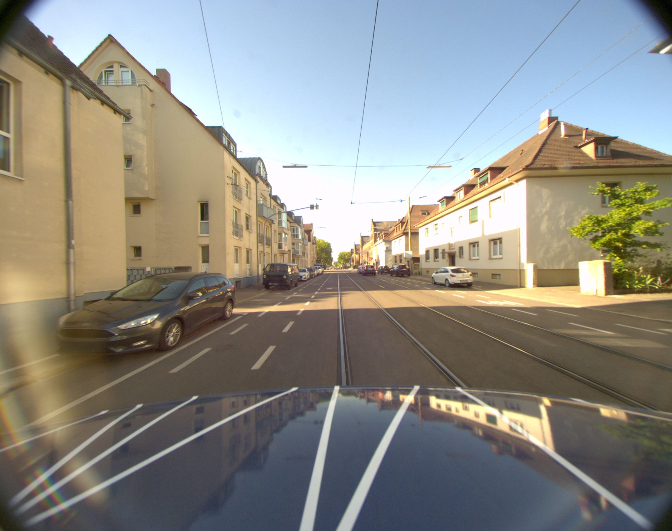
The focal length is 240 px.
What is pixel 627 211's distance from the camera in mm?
10013

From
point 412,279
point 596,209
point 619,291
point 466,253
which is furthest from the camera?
point 412,279

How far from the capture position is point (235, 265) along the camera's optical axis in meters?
16.5

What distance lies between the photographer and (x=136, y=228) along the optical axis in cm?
1462

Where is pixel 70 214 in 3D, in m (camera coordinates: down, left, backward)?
(-1.40, 6.97, -6.18)

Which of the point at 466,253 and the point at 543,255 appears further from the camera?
the point at 466,253

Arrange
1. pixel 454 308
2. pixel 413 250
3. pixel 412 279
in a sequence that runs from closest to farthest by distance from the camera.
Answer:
1. pixel 454 308
2. pixel 412 279
3. pixel 413 250

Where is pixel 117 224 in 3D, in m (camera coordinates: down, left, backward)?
(-1.50, 7.61, -8.18)

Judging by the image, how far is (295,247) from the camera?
133 ft

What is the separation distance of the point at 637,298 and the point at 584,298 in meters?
1.64

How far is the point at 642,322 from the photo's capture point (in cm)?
707

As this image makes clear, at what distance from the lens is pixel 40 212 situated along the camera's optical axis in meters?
5.53

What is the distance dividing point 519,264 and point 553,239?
2.26 m

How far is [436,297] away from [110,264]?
1350cm

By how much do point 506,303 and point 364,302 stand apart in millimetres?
6377

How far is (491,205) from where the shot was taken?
17429 mm

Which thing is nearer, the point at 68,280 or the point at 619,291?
the point at 68,280

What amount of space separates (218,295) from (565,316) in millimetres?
11149

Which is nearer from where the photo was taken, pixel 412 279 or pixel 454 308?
pixel 454 308

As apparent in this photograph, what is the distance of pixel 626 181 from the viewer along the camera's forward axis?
14020 millimetres

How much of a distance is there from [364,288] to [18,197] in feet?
49.3

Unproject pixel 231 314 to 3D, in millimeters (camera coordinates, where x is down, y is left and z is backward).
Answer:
(1544, 3504, -7808)

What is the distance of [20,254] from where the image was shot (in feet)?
17.1
